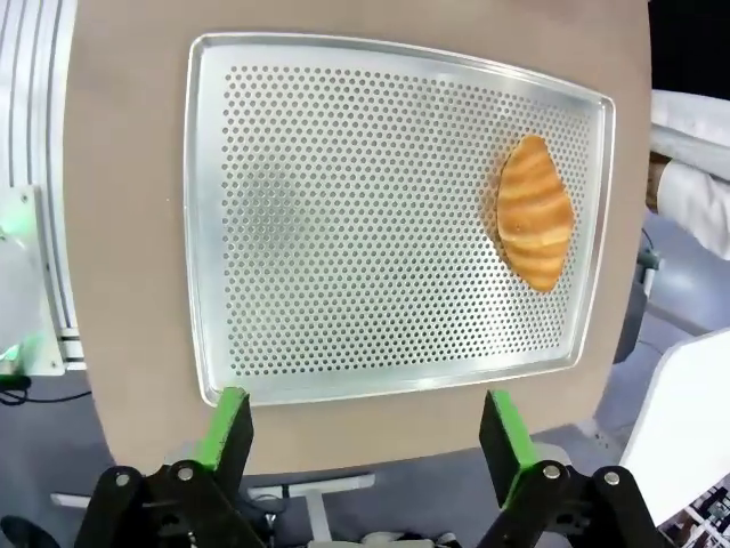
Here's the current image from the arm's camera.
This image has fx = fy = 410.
**Question:** If I drew a straight line from the spot at pixel 660,480 to the spot at pixel 293,77, how long would it be? (in centimeters)
**Answer:** 97.7 centimetres

**Question:** How far from the spot at pixel 662,460 is the spot at pixel 614,370? (in centimeters)
**Answer:** 122.0 centimetres

**Question:** Judge whether the spot at pixel 615,82 lies more than 50 centimetres away from the camera. (yes/no)
**Answer:** no

**Question:** Can you tell how far the spot at pixel 293,77 is from the camera? (in centimeters)
**Answer:** 29.0 centimetres

**Question:** Can you estimate how far the spot at pixel 615,82 is from the spot at pixel 491,228? (in centimeters)
**Answer:** 23.1 centimetres

**Question:** Where along the depth axis is the spot at pixel 662,460, counting from the camera? (in centimeters)
**Answer:** 62.4 centimetres

